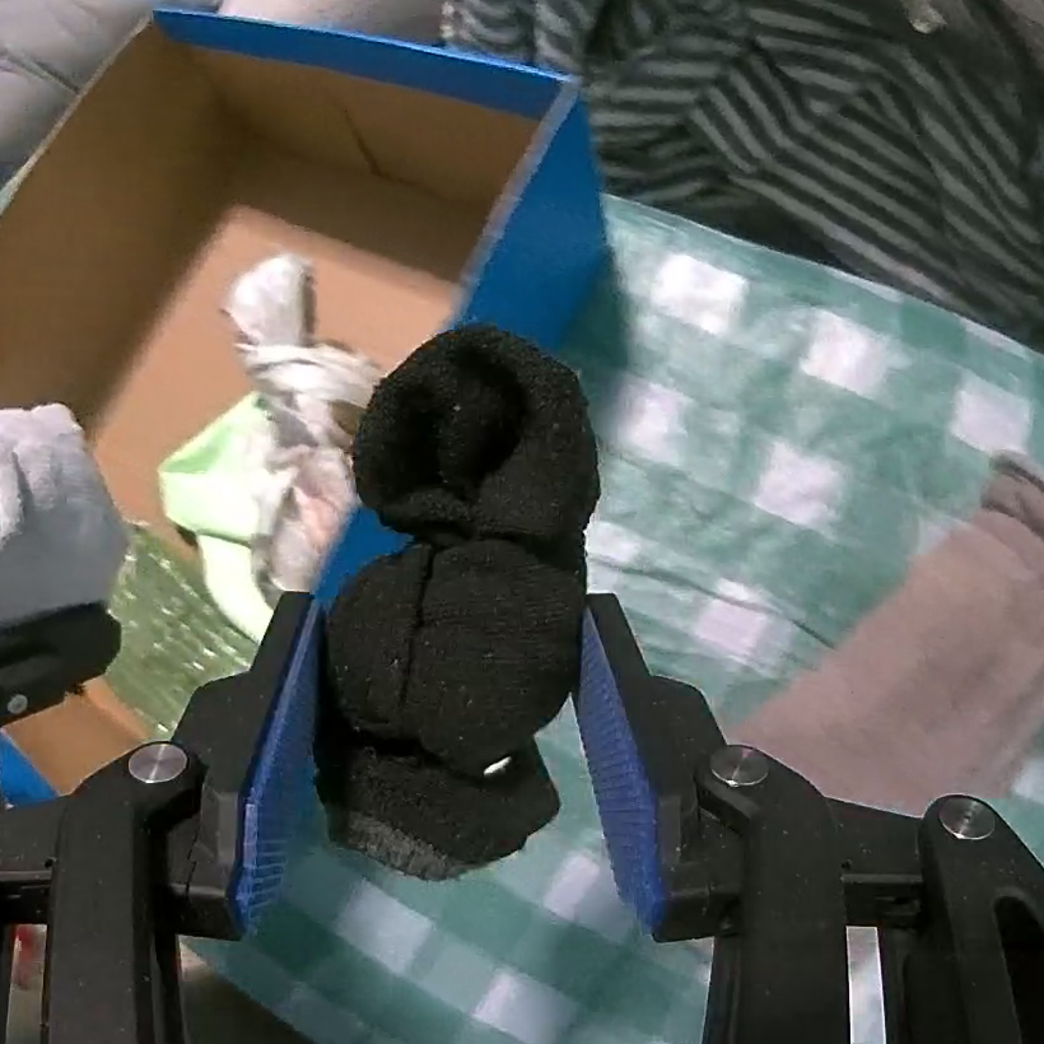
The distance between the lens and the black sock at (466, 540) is 11 cm.
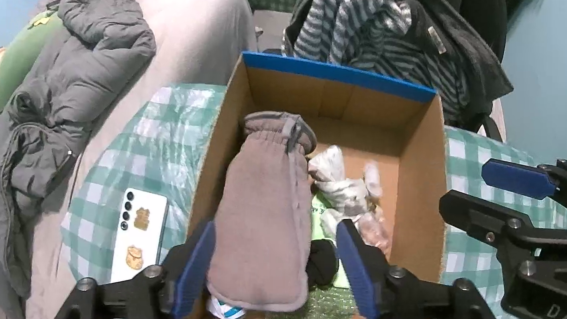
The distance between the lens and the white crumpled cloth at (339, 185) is 27 cm.
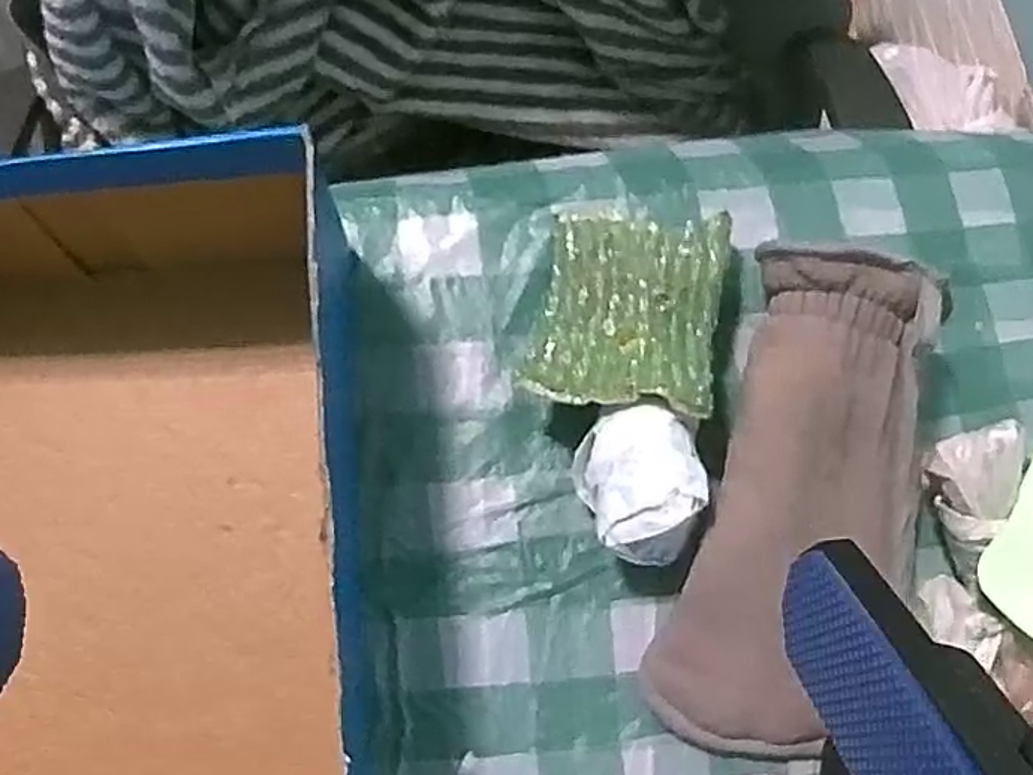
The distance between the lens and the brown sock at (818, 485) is 32 cm.
